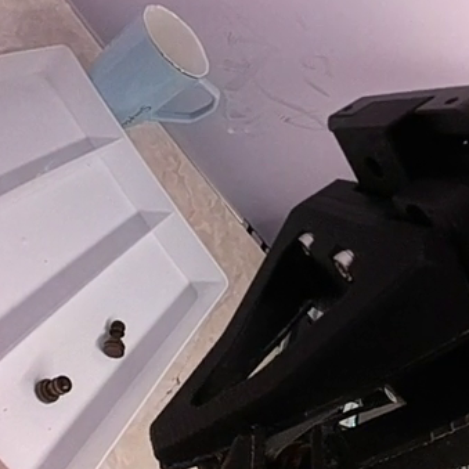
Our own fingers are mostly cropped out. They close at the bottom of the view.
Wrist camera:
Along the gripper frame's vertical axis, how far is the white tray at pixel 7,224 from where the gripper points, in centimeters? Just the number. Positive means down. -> 5.5
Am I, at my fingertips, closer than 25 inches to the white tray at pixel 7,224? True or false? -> True
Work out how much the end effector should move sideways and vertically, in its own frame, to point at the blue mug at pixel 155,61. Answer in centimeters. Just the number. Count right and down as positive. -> -10.2, -3.1
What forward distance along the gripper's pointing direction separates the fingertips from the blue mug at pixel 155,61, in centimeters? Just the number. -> 33.1
